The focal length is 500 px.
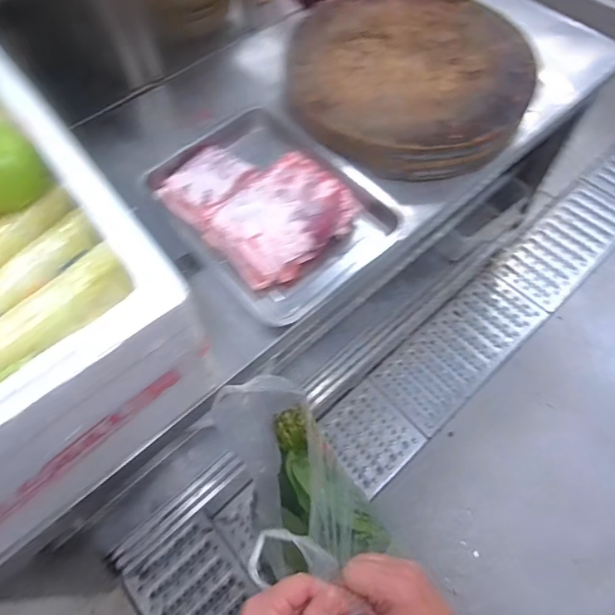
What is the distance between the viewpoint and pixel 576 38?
3.660 ft

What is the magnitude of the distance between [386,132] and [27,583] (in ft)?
3.351

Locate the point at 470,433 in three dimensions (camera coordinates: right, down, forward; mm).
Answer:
(471, 354, 1527)

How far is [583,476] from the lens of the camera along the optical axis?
1506mm

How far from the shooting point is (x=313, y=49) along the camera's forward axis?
92.0cm

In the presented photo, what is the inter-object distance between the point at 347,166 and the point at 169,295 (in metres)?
0.508

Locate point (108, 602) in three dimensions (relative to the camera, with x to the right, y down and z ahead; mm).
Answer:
(-504, 729, 1345)

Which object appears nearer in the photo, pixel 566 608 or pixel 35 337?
pixel 35 337

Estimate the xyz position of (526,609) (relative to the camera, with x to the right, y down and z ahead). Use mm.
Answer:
(539, 734, 1348)

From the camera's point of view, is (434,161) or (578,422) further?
(578,422)

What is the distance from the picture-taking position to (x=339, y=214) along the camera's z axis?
78.5cm

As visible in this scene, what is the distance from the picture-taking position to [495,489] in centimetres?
147.5

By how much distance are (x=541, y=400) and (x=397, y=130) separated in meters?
1.097

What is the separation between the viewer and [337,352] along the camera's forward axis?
1.366 m

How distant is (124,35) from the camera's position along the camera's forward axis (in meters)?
0.950

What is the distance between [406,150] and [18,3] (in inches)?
28.17

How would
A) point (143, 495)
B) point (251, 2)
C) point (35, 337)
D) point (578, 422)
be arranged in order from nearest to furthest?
1. point (35, 337)
2. point (251, 2)
3. point (143, 495)
4. point (578, 422)

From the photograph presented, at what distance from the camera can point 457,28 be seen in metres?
0.941

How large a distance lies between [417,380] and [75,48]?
1.259 metres

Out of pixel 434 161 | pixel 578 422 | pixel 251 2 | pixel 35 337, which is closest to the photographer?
pixel 35 337

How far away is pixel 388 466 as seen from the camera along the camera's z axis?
1493 millimetres

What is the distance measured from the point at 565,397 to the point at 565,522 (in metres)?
0.351

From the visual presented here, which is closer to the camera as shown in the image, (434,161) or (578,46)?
(434,161)
